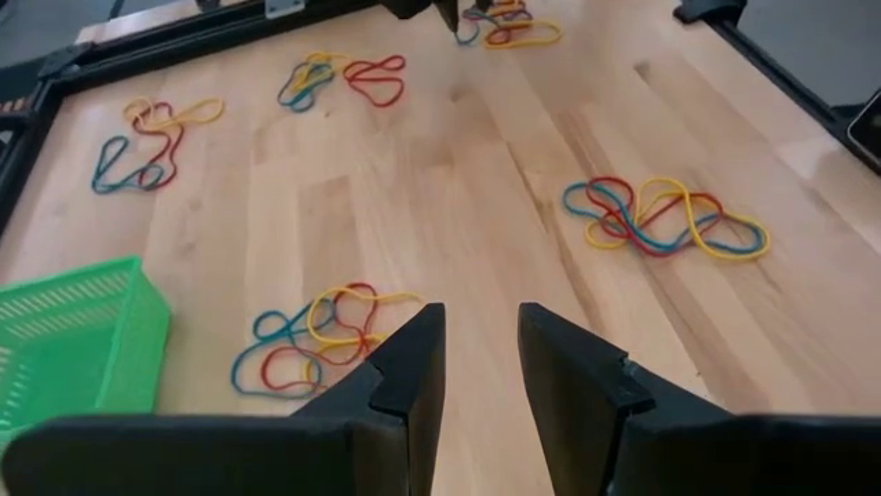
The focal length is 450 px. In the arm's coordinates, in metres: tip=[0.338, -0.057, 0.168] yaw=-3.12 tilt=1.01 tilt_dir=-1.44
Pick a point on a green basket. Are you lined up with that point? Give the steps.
Green basket: at (84, 317)
Going straight down, the gripper lands at: (517, 475)
Error right in the image ≈ -0.317 m
Error up in the image ≈ 0.116 m
Image right, in the arm's axes = (cos(yaw), sin(yaw)) = (cos(-3.12), sin(-3.12)) = (-1.000, -0.022)
Image up, in the arm's axes = (-sin(yaw), cos(yaw)) = (0.022, -1.000)
Move = error right · image right + error up · image up = -0.317 · (-1.000, -0.022) + 0.116 · (0.022, -1.000) = (0.320, -0.109) m
Goal = tip + move = (0.338, -0.057) + (0.320, -0.109) = (0.658, -0.166) m
Distance to move = √(0.320² + (-0.109)²) = 0.338 m
Lined up (within 0.02 m)? 0.338 ≥ 0.02, so no
